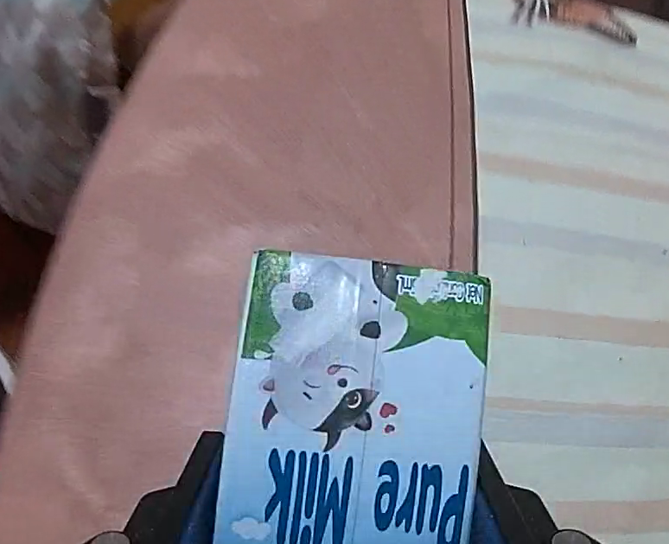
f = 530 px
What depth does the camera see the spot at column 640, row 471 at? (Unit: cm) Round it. Roughly 18 cm
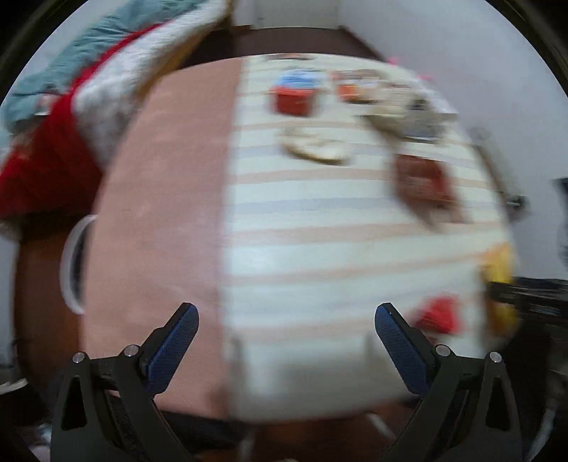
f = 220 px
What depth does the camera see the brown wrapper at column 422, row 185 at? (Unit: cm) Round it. Roughly 18 cm
